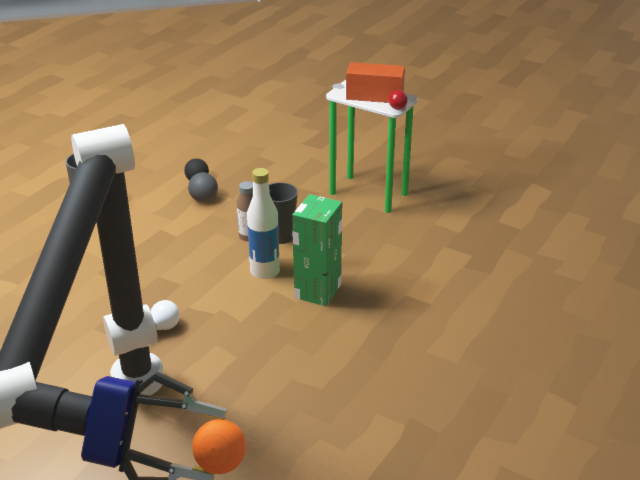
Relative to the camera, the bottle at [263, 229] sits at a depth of 5.7ft.
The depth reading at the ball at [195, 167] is 6.8ft.
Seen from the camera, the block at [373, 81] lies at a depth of 6.2ft.
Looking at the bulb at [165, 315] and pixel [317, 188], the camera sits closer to the bulb at [165, 315].
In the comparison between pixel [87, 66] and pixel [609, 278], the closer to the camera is pixel [609, 278].
